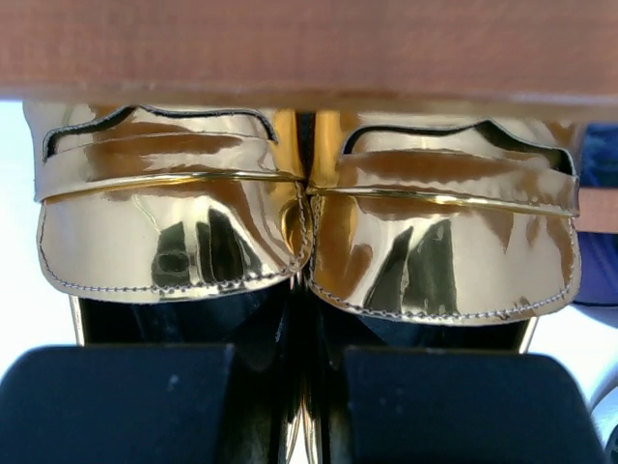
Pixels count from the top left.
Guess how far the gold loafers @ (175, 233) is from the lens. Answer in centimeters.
That's 8.8 cm.
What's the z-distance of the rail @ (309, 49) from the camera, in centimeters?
5.0 cm or so.
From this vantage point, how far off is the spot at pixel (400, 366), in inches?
It's roughly 1.3 in from the lens.
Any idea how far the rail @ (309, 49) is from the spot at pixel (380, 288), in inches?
About 2.3 in, straight-line.
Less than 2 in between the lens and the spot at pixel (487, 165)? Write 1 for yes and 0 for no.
0
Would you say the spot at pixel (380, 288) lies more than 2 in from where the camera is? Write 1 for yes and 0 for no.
1
